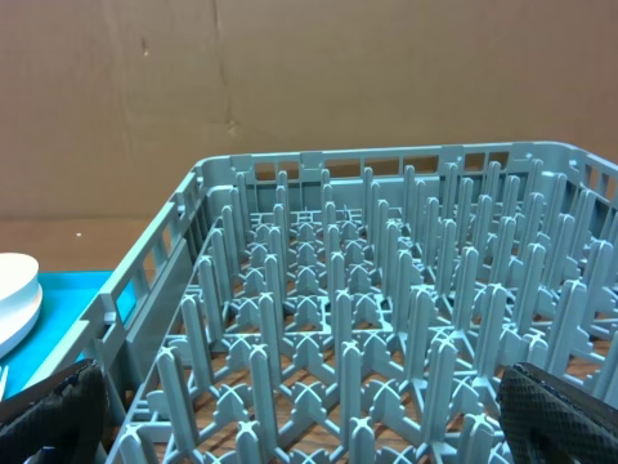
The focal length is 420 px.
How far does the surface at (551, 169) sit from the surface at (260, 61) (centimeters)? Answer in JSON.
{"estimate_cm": 40.8}
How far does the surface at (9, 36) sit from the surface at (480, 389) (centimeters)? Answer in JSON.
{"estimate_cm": 68.4}
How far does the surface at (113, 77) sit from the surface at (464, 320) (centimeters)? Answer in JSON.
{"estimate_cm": 52.7}
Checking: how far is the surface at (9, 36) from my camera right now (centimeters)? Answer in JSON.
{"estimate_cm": 54.2}
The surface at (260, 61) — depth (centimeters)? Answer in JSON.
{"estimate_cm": 54.1}
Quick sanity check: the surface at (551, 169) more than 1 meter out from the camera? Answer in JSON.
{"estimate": false}
